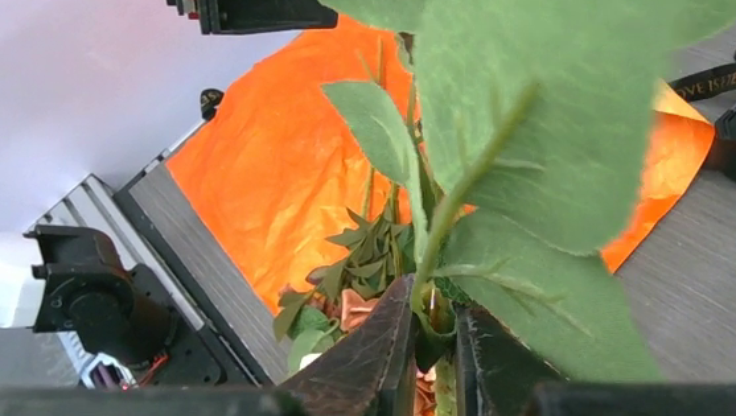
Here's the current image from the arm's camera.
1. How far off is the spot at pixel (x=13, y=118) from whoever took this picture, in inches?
28.7
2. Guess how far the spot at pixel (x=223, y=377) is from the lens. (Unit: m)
0.534
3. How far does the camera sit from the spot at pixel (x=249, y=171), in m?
0.675
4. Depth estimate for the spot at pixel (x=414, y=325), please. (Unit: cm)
11.9
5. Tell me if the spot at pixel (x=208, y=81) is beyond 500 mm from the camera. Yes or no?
yes
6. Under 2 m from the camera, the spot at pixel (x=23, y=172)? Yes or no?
yes
